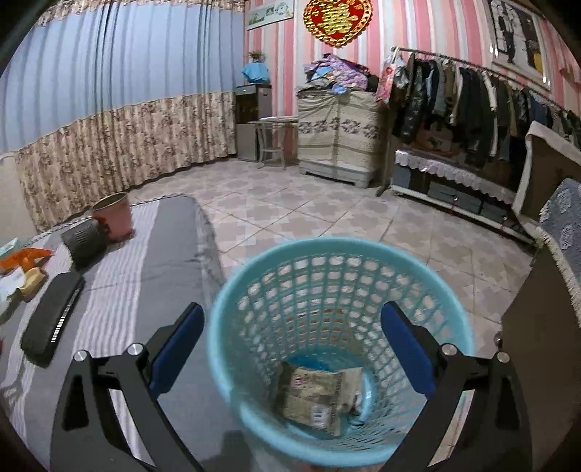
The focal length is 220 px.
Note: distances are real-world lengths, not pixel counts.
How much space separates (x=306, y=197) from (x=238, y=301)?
1.550 meters

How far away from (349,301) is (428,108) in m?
1.630

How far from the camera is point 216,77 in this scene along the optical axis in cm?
219.0

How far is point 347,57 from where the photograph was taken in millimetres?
1723

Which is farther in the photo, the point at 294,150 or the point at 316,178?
the point at 294,150

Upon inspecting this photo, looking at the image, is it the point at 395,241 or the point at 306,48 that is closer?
the point at 395,241

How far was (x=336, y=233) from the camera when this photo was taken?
49.83 inches

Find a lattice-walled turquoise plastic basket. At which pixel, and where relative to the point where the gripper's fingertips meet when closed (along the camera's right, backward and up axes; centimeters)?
(232, 320), offset (-5.7, -6.7, -4.1)

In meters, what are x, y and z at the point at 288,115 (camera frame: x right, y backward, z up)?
(-0.040, -2.483, 1.525)

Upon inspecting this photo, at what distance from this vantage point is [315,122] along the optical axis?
6.114 ft

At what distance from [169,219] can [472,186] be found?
197.7cm

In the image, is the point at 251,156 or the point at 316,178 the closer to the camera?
the point at 316,178

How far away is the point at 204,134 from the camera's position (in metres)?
2.478

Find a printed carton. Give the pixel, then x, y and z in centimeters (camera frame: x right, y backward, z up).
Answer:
(320, 395), at (3.8, -24.5, -21.2)

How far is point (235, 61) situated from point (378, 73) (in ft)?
6.192

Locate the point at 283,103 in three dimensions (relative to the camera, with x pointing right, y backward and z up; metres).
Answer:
(-0.099, -2.440, 1.689)

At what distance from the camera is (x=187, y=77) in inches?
75.76

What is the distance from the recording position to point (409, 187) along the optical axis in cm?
171.4

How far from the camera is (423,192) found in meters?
1.644
